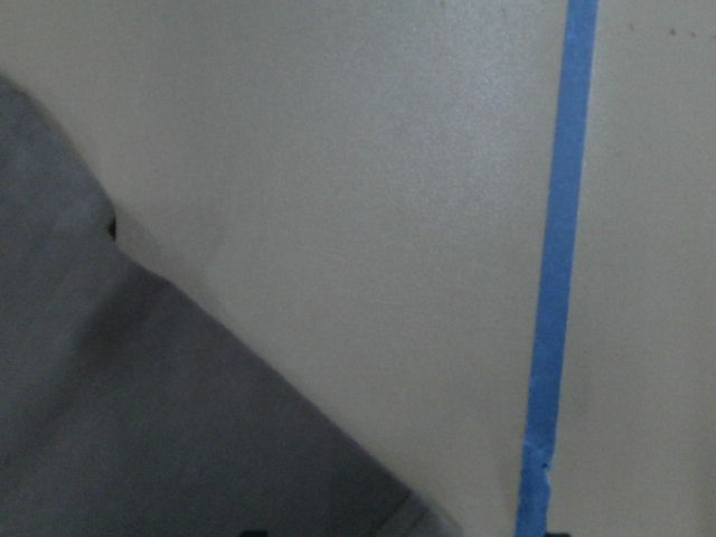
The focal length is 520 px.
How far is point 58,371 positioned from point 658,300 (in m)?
0.195

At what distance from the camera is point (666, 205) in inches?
6.83

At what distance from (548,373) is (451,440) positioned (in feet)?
0.126

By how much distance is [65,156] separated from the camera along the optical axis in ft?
0.563

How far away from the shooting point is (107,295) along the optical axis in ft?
0.545

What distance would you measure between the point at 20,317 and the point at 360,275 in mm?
110

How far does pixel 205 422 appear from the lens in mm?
164

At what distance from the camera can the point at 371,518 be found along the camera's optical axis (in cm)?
16.2

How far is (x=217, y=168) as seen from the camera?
17.3 cm

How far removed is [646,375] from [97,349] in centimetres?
17.7

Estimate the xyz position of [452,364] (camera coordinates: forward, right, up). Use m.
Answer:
(0.168, 0.030, -0.032)

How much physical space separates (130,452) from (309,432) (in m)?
0.057

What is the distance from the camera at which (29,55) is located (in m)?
0.175

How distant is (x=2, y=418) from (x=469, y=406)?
0.487ft

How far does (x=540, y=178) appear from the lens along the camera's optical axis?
0.174 m

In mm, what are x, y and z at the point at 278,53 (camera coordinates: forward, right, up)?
(177, -28, 73)

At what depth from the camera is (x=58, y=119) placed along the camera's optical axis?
0.173m

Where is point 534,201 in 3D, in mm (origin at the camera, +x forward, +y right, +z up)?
(173, 58, 22)
